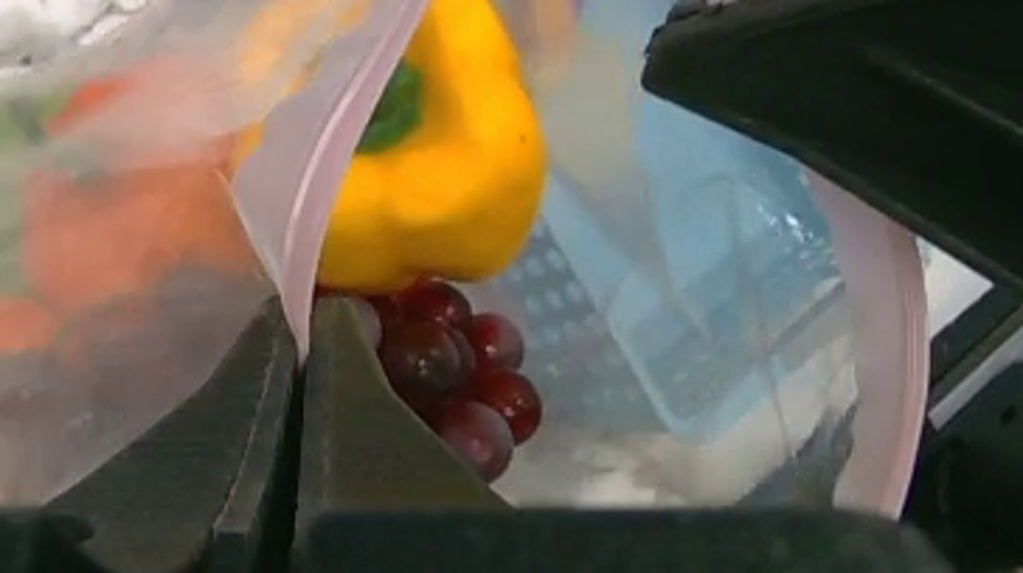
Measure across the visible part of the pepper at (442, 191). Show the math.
Actual size ≈ 5.7 cm
Edge pixels: (401, 288), (509, 37)
Size in pixels = √((509 - 401)² + (288 - 37)²) = 273 px
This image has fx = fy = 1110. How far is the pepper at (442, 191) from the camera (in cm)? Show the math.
Distance = focal length · actual size / size in pixels = 1110 · 5.7 / 273 = 23.2 cm
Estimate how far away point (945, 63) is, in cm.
16.5
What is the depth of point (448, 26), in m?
0.23
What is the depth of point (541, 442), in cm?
48.4
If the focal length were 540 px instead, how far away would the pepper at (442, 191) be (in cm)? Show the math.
Distance = focal length · actual size / size in pixels = 540 · 5.7 / 273 = 11.3 cm
